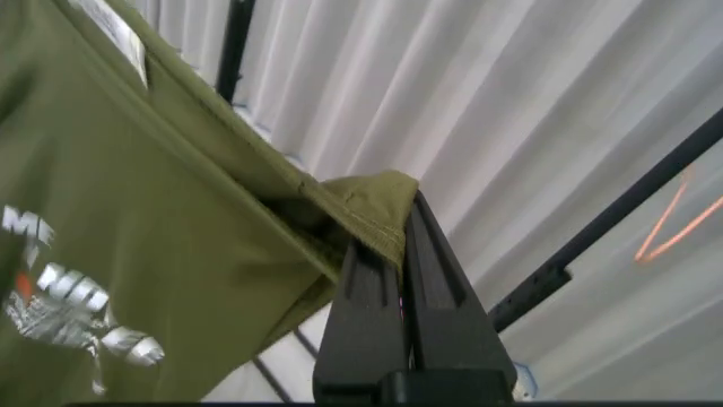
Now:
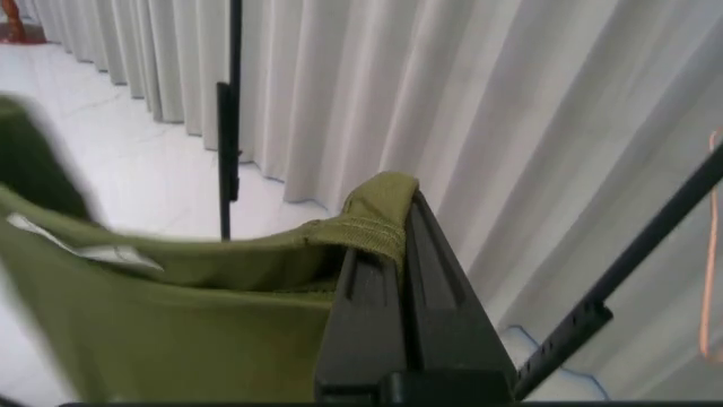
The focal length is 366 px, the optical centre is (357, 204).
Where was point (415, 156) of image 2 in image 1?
[408, 127]
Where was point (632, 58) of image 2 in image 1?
[633, 67]
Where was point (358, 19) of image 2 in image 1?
out of view
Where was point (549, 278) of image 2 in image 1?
[511, 266]
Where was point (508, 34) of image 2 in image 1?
[525, 21]
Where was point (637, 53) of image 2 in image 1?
[639, 64]
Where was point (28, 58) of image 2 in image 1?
out of view
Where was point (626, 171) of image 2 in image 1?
[603, 175]
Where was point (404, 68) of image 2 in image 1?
[417, 36]
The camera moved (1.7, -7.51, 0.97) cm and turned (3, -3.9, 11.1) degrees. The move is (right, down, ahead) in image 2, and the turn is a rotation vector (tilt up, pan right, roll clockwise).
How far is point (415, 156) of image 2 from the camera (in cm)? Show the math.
In image 1: (408, 127)
Lens distortion: small
Without the rotation = (408, 127) rotated by (-3, 3.9, -11.1) degrees = (419, 135)
Parallax in y = 135 - 156 = -21 px
Pixels from centre = 135 - 204 = -69 px
Depth = (focal length * move down - pixels from centre * move ahead) / parallax = (366 * (-7.51) - (-69) * 0.97) / (-21) = (-2748.66 - (-66.93)) / (-21) = -2681.73 / (-21) = 127.7 cm
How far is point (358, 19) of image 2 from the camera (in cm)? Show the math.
In image 1: out of view, so can't triangulate
Depth by eye ≈ 119.0 cm
